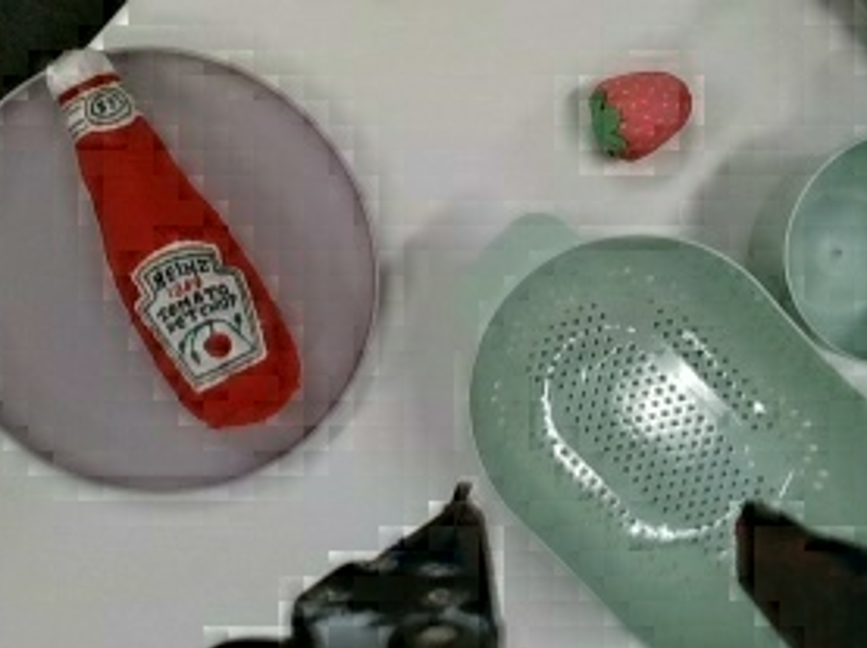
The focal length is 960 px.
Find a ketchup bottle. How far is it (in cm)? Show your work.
Position in the image: (220, 361)
Edges: (62, 57), (262, 418)
Span in the image = sqrt((262 - 62)^2 + (418 - 57)^2) = 413 px
Real span: about 22.4 cm
Distance from the camera = focal length * real span / span in the image = 960 * 22.4 / 413 = 52.1 cm
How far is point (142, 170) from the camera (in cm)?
51.5
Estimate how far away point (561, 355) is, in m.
0.54
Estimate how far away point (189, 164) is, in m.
0.56
